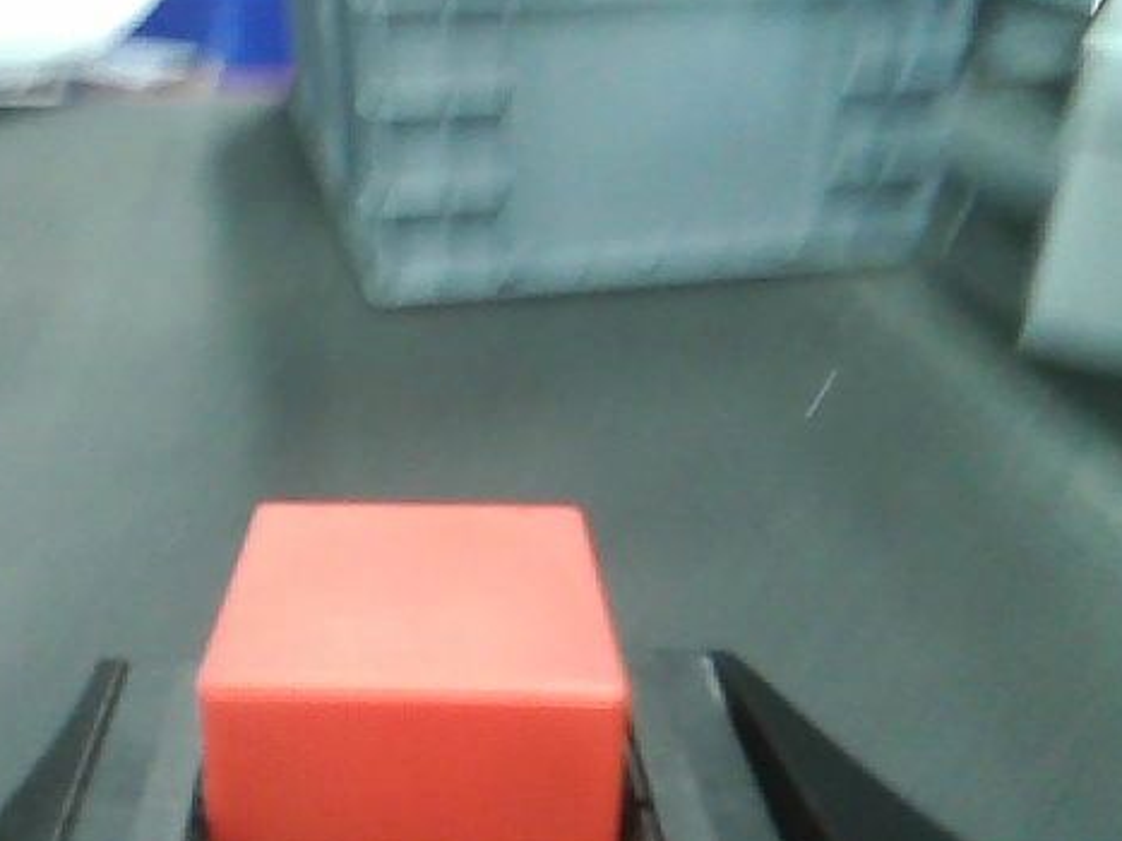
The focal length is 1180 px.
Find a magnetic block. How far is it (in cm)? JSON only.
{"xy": [414, 693], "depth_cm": 8.8}
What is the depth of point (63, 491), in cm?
60.2
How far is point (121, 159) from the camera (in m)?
1.06
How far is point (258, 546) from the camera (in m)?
0.11
